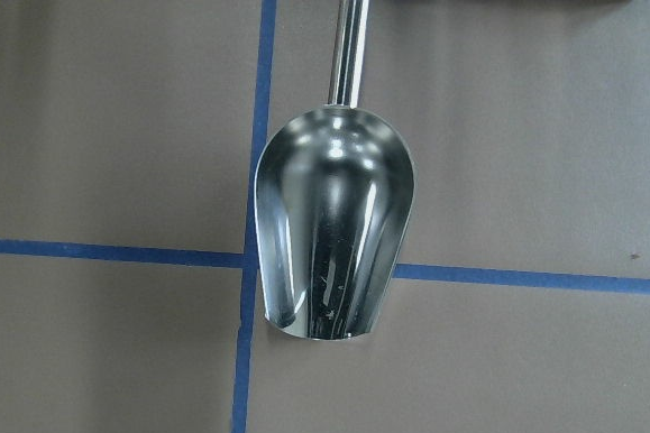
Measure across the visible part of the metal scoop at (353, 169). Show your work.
Physical size ≈ 9.3 cm
Edge pixels: (256, 169), (413, 169)
Size in the image = 413 − 256 = 157 px
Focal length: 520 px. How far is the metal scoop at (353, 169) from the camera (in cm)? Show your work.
Depth = focal length × physical size ÷ size in the image = 520 × 9.3 ÷ 157 = 30.8 cm
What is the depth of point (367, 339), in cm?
34.9
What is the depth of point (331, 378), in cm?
34.8
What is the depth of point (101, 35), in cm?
35.9
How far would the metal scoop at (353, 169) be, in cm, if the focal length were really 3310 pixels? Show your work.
Depth = focal length × physical size ÷ size in the image = 3310 × 9.3 ÷ 157 = 196.1 cm
